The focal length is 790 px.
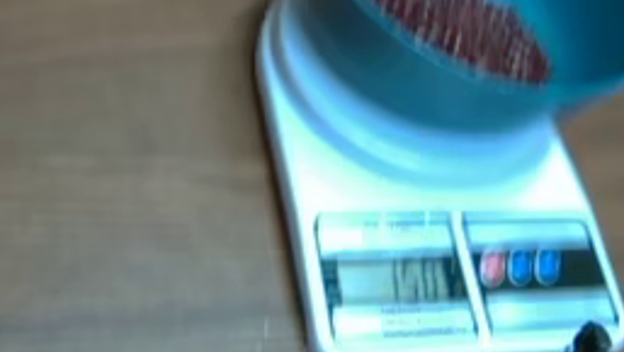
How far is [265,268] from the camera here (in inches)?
14.08

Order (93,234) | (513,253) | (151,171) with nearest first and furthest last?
(93,234) < (151,171) < (513,253)

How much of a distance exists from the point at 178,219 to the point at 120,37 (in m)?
0.104

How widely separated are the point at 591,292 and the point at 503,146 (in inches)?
3.02

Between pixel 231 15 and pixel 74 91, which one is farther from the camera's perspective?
pixel 231 15

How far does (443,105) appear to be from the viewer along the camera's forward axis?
14.01 inches

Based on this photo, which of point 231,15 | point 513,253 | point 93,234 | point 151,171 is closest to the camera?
point 93,234

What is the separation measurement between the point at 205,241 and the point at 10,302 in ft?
0.289

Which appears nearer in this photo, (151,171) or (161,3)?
(151,171)

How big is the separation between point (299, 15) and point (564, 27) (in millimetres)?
141

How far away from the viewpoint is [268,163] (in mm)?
384

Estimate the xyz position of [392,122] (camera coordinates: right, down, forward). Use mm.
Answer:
(36, -26, 378)

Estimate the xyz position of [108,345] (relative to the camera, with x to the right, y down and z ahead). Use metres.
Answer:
(-0.083, 0.069, 0.317)

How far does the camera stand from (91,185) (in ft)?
1.139

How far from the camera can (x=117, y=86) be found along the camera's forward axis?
1.233ft

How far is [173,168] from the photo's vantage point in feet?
1.199

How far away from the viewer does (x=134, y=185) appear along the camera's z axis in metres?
0.354

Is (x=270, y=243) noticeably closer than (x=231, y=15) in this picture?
Yes

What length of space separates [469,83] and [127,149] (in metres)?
0.154

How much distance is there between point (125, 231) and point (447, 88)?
0.497ft

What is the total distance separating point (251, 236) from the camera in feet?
1.189

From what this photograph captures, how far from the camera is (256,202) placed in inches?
14.64

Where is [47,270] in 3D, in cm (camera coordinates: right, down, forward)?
(-11.1, 4.0, 32.2)
